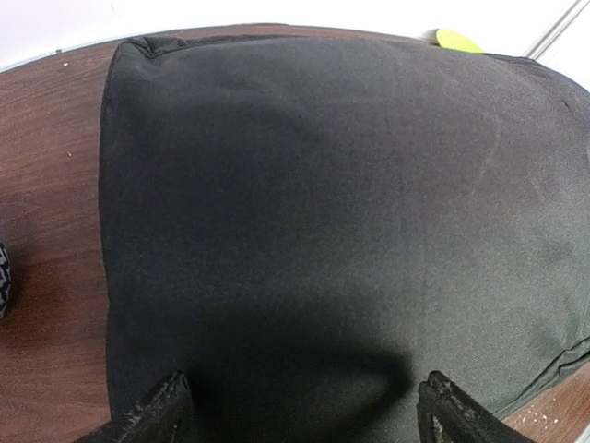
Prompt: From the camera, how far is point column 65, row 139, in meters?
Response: 0.25 meters

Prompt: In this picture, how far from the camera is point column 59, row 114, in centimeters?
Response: 25 centimeters

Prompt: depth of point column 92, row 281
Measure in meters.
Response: 0.21 meters

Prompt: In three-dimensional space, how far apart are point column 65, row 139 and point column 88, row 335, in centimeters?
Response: 20 centimeters

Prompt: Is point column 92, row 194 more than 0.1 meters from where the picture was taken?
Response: Yes

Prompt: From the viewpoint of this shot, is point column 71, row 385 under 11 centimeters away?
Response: No

